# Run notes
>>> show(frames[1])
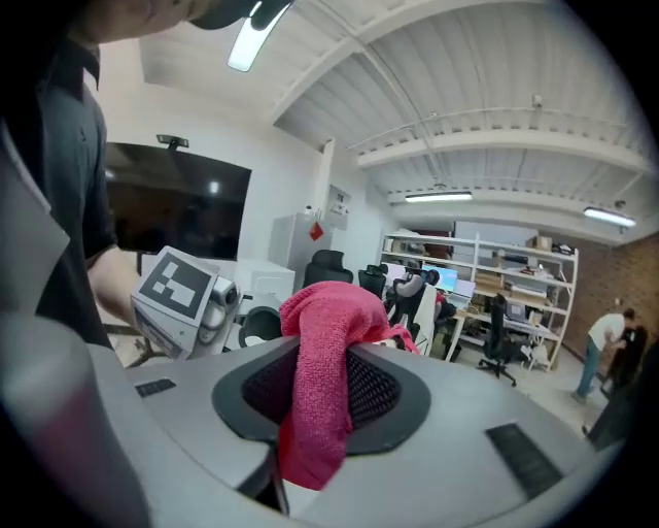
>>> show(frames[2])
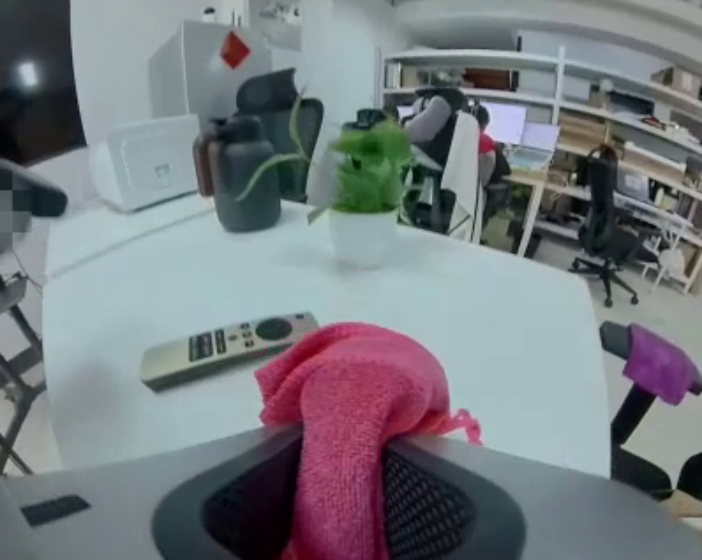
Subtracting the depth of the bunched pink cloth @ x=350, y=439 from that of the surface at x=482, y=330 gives 0.2 m.
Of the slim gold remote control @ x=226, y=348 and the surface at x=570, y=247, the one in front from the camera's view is the slim gold remote control @ x=226, y=348.
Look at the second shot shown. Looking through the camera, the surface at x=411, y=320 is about 0.3 m away.
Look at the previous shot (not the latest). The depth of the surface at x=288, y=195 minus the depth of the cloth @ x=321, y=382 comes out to 1.8 m.
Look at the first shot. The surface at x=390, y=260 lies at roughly 3.4 m from the camera.
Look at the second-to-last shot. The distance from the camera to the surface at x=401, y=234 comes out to 3.2 m.
